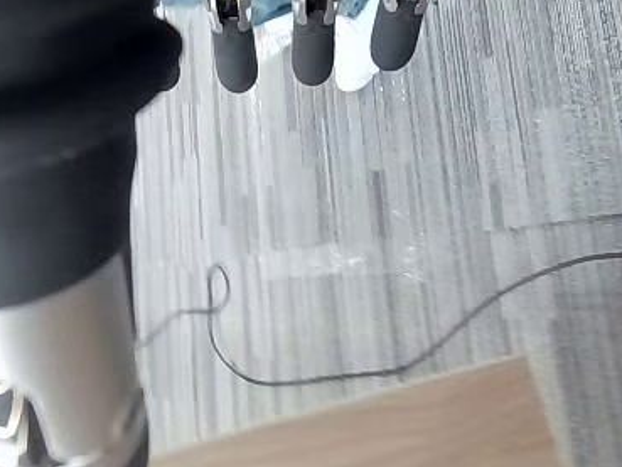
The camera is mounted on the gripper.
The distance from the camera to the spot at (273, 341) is 106 centimetres.
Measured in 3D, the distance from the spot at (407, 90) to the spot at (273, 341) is 57 centimetres.
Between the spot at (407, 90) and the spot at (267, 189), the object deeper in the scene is the spot at (267, 189).
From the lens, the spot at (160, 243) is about 150 centimetres away.
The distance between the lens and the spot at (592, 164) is 61 centimetres.
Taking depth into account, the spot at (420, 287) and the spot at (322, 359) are 27 centimetres apart.
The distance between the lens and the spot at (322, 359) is 96 centimetres.
